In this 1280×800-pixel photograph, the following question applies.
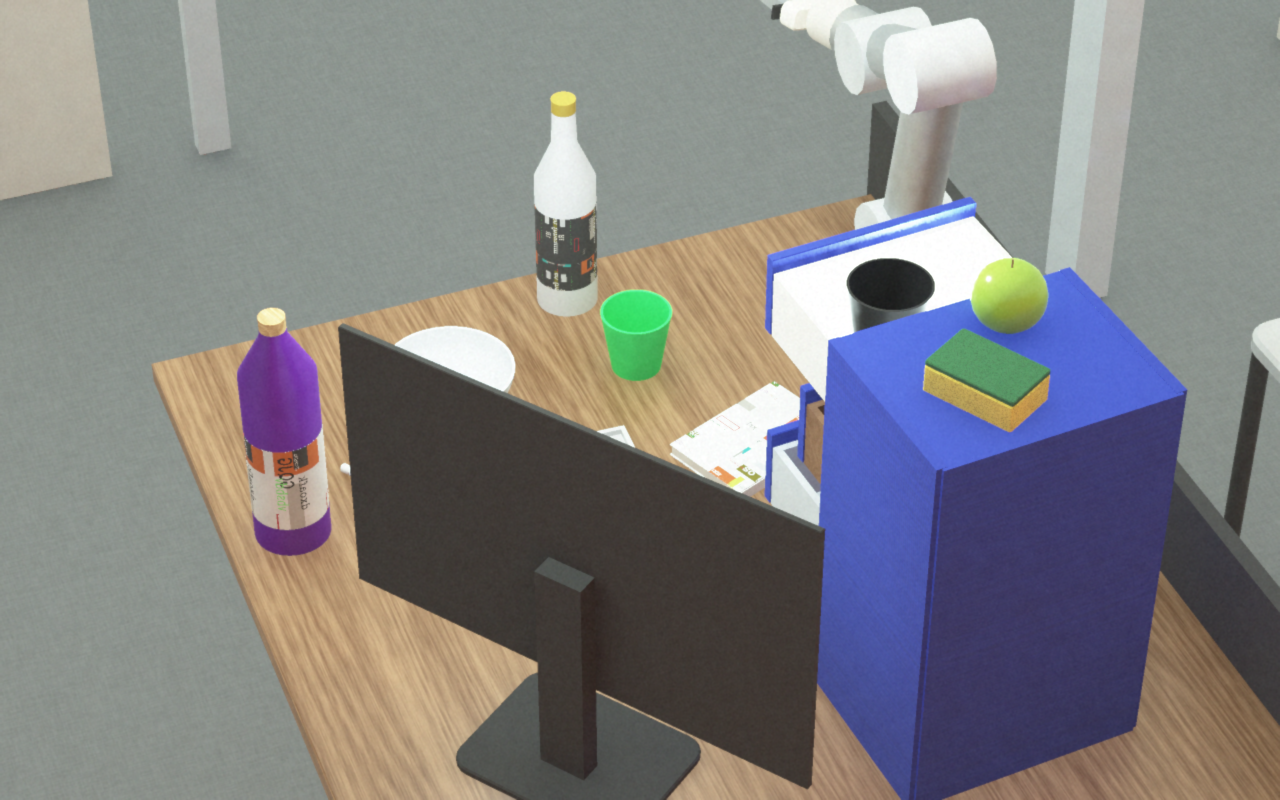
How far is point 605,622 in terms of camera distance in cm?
295.8

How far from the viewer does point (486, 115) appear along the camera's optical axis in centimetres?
538.2

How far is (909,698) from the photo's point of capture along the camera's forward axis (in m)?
2.979

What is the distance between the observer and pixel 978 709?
301.0cm

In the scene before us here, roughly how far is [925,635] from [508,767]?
19.06 inches

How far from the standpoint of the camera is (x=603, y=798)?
3063 millimetres

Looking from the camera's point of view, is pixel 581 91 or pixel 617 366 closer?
pixel 617 366

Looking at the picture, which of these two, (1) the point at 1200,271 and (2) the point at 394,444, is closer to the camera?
(2) the point at 394,444

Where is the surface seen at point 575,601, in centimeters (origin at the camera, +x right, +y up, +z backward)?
(-6.4, -19.9, -292.2)

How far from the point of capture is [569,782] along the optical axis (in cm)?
308.1

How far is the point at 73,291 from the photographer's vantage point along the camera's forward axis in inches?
196.14

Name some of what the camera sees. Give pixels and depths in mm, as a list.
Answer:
- book (738, 439): 3492 mm

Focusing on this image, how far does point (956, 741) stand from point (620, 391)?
750 millimetres

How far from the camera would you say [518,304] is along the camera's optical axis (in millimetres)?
3717

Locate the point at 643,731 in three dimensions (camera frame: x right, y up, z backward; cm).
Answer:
(0.4, -35.1, -313.7)

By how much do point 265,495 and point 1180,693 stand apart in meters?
1.030

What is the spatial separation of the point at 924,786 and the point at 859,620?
184mm

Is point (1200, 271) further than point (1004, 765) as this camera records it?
Yes
